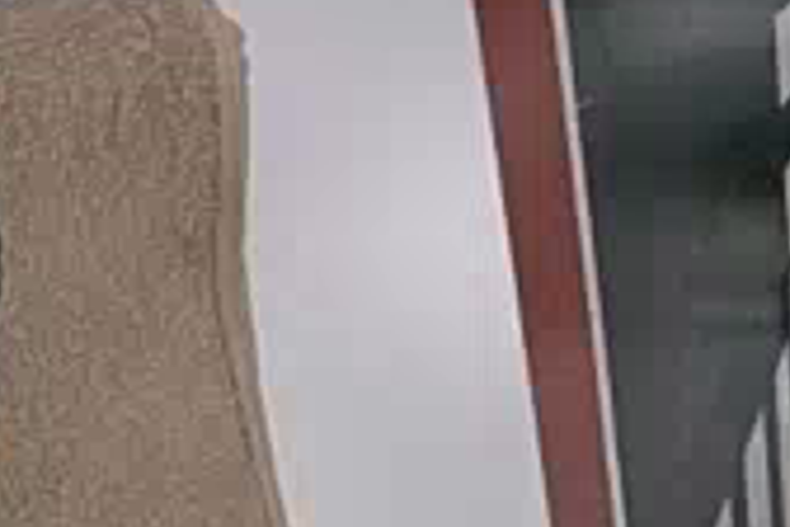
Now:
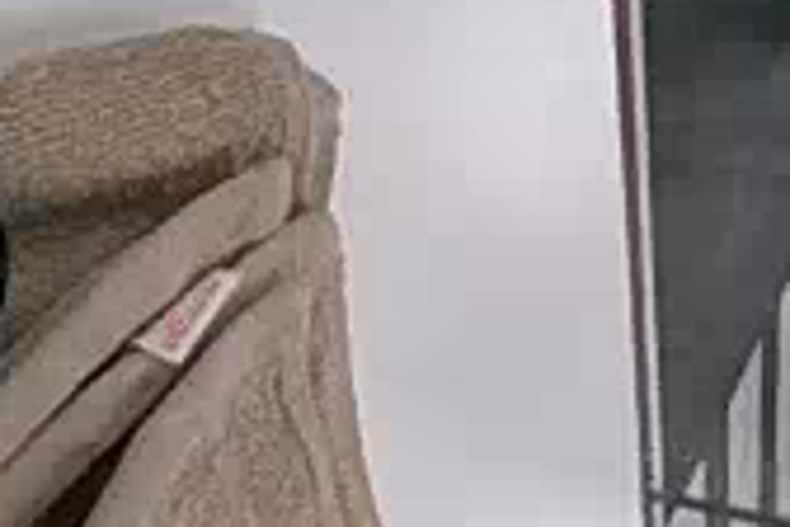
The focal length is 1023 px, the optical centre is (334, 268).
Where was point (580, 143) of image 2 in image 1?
[481, 391]
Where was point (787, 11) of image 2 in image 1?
[724, 168]
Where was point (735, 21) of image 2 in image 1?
[678, 182]
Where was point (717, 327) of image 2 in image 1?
[684, 481]
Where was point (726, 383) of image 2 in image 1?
out of view
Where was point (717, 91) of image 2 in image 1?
[664, 250]
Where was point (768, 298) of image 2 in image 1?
[733, 450]
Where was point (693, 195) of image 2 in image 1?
[649, 352]
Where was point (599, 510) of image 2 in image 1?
out of view
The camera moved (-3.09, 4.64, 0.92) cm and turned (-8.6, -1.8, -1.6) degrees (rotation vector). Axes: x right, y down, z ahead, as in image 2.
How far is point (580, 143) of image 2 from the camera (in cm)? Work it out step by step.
Match in image 1: (481, 391)
Lens distortion: small
Without the rotation = (481, 391) rotated by (8.6, 1.8, 1.6) degrees = (512, 242)
Parallax in y = 242 - 143 = 99 px
Pixels from centre = 242 - 268 = -26 px
Depth = (focal length * move down - pixels from centre * move ahead) / parallax = (1023 * 4.64 - (-26) * 0.92) / 99 = (4746.72 - (-23.92)) / 99 = 4770.64 / 99 = 48.2 cm
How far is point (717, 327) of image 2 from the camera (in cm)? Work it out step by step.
Match in image 1: (684, 481)
Lens distortion: small
Without the rotation = (684, 481) rotated by (8.6, 1.8, 1.6) degrees = (709, 336)
Parallax in y = 336 - 327 = 9 px, too small to triangulate
Depth by eye: about 411.9 cm
